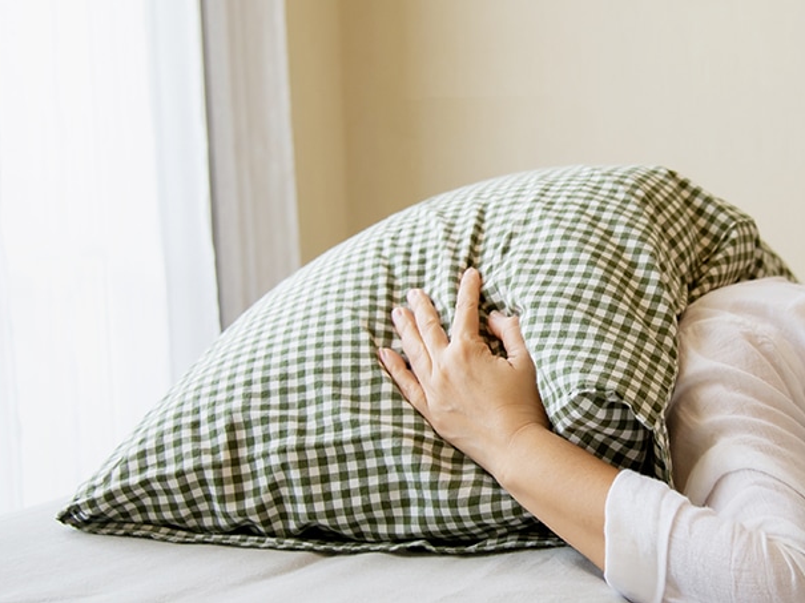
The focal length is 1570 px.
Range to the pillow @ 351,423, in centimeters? Approx. 137.7 cm
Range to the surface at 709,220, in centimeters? Approx. 163.5 cm
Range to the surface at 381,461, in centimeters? Approx. 136.7 cm
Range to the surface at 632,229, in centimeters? Approx. 148.5 cm
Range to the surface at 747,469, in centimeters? Approx. 132.8 cm
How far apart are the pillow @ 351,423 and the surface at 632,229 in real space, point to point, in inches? Approx. 12.7 in
